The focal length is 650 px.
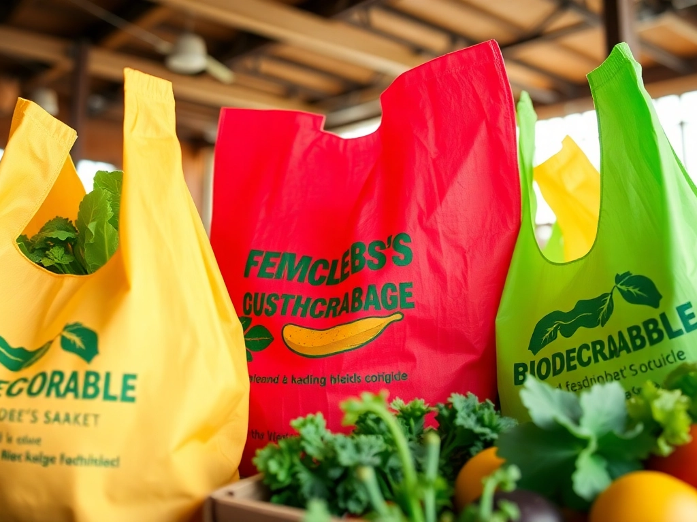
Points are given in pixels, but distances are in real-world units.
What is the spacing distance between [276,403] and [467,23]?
4090 mm

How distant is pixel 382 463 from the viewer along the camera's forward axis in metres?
0.53

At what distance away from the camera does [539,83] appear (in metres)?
5.56

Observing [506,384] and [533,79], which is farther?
[533,79]

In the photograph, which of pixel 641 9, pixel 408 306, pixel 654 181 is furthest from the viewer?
pixel 641 9

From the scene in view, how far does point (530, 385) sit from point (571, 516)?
10 centimetres

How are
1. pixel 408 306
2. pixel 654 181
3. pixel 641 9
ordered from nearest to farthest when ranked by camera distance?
pixel 654 181 < pixel 408 306 < pixel 641 9

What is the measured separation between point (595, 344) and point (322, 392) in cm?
30

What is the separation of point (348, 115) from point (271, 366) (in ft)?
17.4

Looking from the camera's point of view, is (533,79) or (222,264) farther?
(533,79)

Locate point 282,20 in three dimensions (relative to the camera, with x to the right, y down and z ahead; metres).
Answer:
(-0.38, -1.39, 3.74)

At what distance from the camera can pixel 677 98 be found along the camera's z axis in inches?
229

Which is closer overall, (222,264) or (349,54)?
(222,264)

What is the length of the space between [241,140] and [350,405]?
1.93ft

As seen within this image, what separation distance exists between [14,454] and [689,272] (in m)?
0.62

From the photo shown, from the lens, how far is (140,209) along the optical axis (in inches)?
24.0

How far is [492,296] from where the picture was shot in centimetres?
80

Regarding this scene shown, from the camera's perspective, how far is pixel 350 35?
414 cm

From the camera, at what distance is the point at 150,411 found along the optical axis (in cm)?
56

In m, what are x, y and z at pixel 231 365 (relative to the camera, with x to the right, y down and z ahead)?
(-0.11, 0.10, 0.62)

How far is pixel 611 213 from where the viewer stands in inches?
27.4

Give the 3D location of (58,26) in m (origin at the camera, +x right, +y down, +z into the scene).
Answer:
(-1.95, -1.58, 4.32)

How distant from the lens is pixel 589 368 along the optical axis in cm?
68
